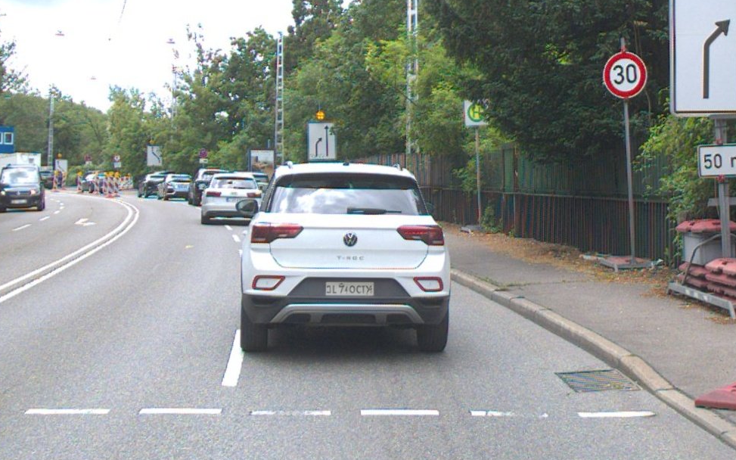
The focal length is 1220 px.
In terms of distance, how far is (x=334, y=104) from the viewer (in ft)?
176

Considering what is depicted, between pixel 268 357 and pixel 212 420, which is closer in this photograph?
pixel 212 420

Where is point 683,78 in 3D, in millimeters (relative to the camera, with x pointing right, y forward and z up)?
(3256, 12411, 1494)

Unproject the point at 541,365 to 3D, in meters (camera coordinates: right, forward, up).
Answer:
(1.39, 9.81, -1.03)

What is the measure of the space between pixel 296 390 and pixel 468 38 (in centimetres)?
1216

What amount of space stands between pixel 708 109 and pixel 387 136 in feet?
113

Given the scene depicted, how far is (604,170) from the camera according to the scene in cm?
1989

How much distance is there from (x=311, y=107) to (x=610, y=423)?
161 feet

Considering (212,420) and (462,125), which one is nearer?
(212,420)

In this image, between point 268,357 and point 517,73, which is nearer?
point 268,357

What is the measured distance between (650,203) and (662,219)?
82cm

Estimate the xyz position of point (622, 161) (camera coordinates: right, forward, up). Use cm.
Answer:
(398, 1893, 102)

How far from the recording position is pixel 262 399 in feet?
27.1

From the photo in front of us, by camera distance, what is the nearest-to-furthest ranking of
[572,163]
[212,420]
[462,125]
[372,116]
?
[212,420], [572,163], [462,125], [372,116]

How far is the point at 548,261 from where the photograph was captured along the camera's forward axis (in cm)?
1888

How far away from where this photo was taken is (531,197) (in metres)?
24.7

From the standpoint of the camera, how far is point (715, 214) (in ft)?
48.3

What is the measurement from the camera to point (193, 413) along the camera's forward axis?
25.2 feet

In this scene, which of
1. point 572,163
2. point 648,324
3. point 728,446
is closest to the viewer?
point 728,446

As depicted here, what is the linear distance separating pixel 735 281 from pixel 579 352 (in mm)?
2503

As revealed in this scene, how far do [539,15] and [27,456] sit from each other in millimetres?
12224

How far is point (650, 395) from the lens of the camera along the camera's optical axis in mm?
8473

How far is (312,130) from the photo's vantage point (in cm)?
5304
